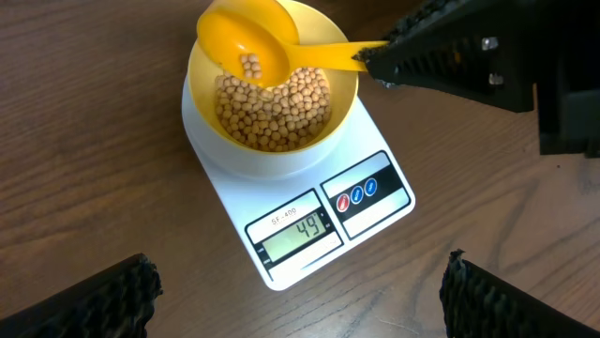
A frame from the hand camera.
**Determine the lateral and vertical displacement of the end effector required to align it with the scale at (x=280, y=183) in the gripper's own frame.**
17 mm to the left and 50 mm down

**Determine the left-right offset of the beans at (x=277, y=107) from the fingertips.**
19 mm to the left

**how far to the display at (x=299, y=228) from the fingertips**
approximately 160 mm

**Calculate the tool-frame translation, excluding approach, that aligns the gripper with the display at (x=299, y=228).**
1 mm to the left and 84 mm down

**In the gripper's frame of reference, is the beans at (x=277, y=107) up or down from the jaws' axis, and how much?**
11 mm up

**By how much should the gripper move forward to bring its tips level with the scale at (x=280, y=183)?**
approximately 153 mm

